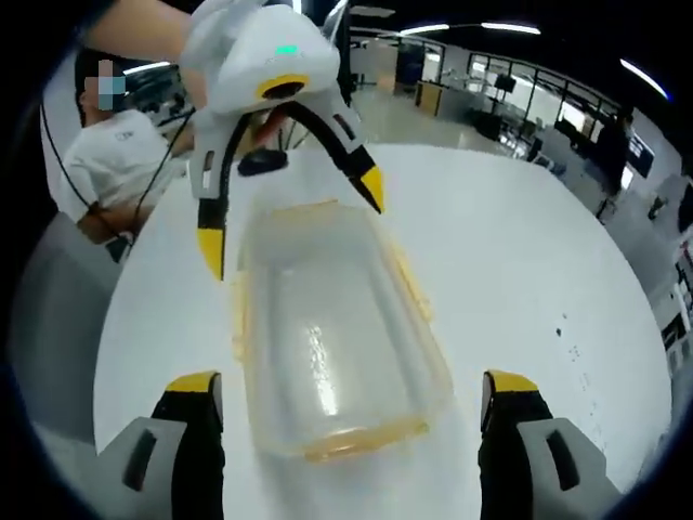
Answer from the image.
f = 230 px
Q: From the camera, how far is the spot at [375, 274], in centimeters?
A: roughly 24.1 centimeters
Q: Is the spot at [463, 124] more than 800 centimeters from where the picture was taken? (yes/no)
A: no
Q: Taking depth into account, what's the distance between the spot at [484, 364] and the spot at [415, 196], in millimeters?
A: roughly 263 millimeters
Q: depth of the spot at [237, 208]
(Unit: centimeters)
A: roughly 31.2 centimeters
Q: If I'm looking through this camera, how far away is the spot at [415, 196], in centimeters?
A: roughly 34.1 centimeters
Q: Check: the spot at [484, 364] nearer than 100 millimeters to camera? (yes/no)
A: no
